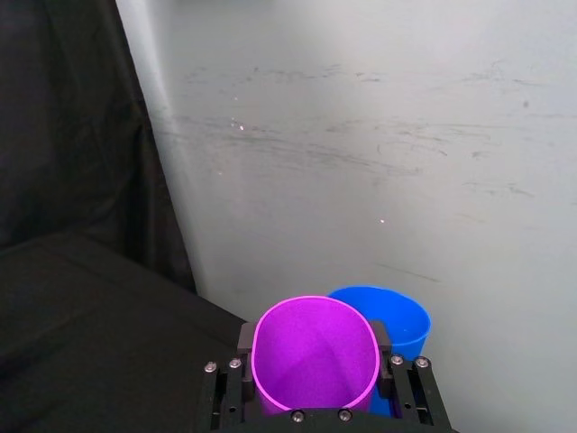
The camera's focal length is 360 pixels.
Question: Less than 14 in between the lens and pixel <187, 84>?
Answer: no

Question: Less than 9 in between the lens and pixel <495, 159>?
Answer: no

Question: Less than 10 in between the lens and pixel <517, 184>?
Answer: no

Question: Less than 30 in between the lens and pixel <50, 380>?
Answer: yes

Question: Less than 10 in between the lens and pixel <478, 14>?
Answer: no

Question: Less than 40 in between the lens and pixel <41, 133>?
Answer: yes

